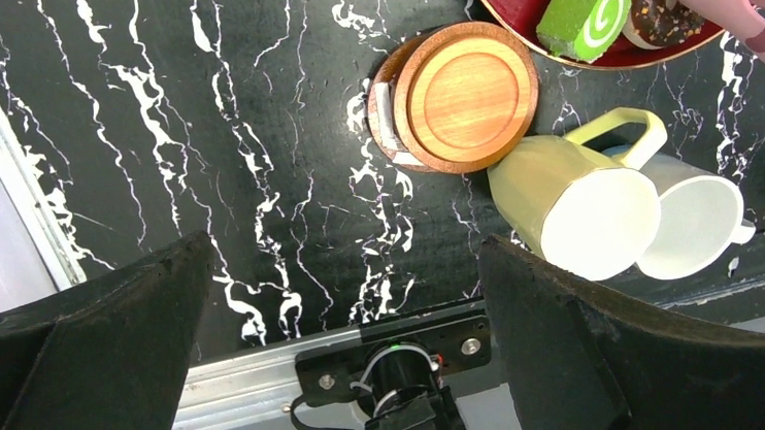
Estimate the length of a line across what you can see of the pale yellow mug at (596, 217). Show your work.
True size ≈ 11.1 cm
Opposite edges: (569, 132), (615, 274)
Apparent size = √((615 − 569)² + (274 − 132)²) = 149 px
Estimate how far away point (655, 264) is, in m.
0.336
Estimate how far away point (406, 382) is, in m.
0.389
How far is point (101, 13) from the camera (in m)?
0.297
